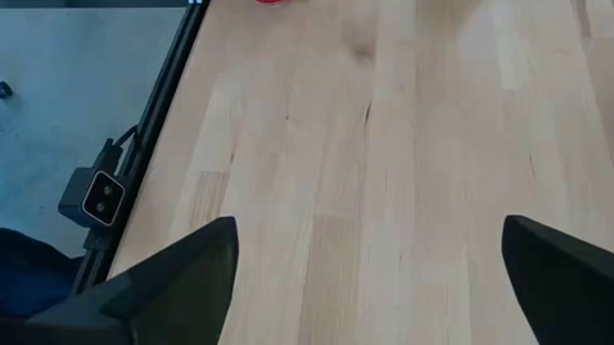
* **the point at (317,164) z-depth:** 42.9 centimetres
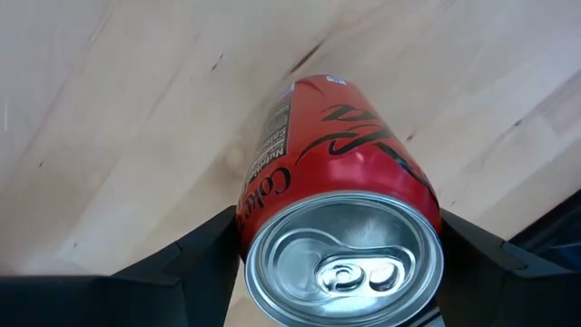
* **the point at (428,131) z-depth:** 19.7 centimetres
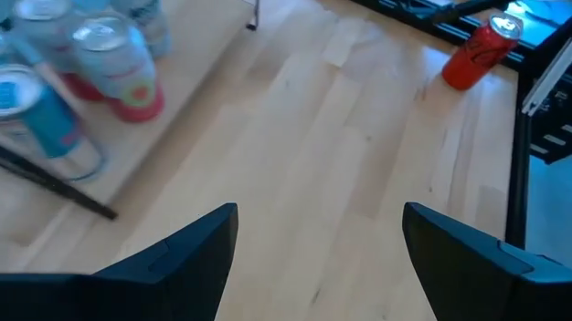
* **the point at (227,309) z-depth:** 34.3 centimetres
